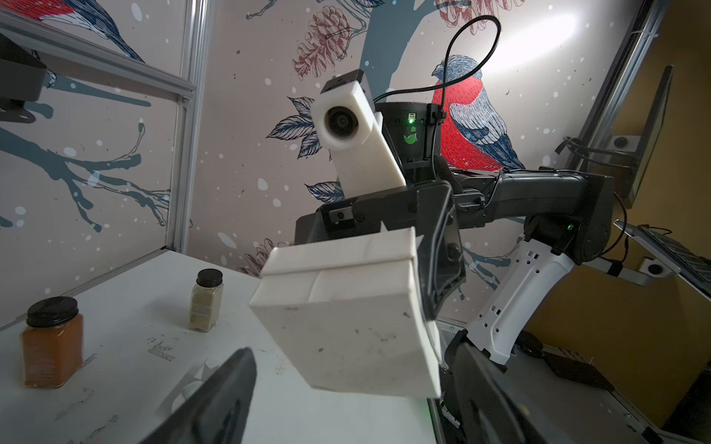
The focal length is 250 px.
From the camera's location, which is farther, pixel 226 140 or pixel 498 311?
pixel 226 140

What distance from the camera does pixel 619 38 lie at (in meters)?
0.59

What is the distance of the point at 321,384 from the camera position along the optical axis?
0.420 feet

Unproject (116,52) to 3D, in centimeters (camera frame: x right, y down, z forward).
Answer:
(-42.8, -27.8, 44.8)

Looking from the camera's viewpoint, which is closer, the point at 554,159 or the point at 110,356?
the point at 110,356

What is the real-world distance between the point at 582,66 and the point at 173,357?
3.416 ft

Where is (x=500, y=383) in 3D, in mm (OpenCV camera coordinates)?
(43, 46, 73)

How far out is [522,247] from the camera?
0.43 meters

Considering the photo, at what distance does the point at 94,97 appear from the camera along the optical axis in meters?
0.46

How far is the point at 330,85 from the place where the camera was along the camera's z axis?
0.545 ft

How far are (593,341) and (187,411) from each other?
114.9 cm

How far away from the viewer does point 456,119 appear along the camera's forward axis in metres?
0.64

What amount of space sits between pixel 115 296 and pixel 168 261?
160mm

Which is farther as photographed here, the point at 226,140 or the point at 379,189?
the point at 226,140

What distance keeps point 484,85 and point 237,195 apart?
0.71 meters

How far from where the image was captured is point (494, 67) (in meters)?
0.60

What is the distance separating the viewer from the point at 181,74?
24.83 inches
